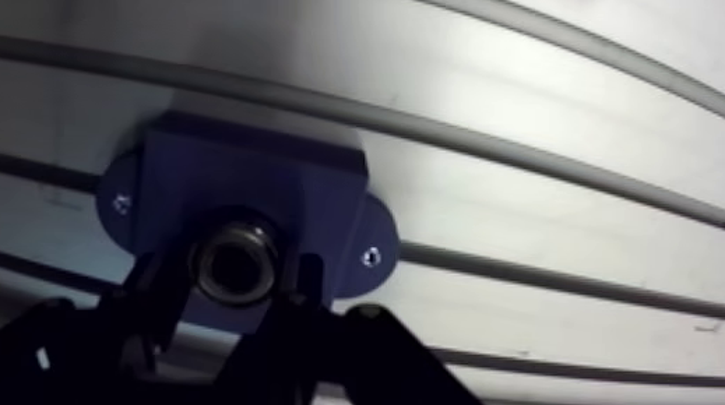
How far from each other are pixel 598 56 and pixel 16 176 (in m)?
0.243

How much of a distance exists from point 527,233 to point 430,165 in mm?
53

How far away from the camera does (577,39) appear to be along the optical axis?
7.42 inches

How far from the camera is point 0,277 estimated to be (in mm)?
211

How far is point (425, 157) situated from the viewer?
199mm

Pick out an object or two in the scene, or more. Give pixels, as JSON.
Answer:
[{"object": "small silver ring-shaped metal bearing", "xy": [236, 264]}]

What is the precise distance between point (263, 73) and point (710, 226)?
0.712 ft

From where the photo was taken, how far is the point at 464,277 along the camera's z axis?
223mm

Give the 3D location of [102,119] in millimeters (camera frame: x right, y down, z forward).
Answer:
(-98, -32, 184)

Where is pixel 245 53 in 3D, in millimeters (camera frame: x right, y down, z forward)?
(-40, -52, 178)

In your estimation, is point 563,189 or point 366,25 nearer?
point 366,25

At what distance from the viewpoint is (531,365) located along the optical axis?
252 mm

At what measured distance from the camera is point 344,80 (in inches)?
7.28

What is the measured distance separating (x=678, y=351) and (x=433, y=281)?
16.0cm

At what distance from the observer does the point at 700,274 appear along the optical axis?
23.3cm

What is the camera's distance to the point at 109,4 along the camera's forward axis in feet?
0.546

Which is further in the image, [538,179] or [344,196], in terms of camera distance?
[538,179]

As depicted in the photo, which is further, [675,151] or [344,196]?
[675,151]
